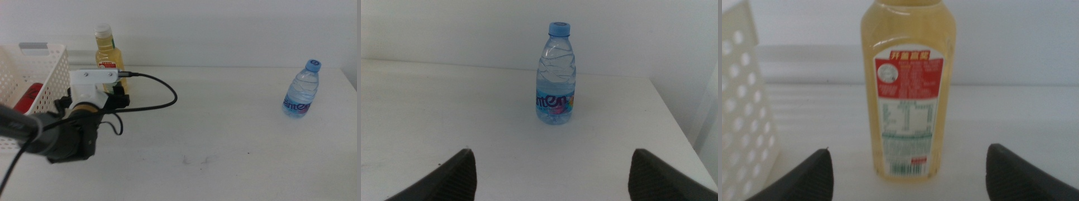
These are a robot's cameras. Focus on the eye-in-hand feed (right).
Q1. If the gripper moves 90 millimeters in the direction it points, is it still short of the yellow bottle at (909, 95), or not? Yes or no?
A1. no

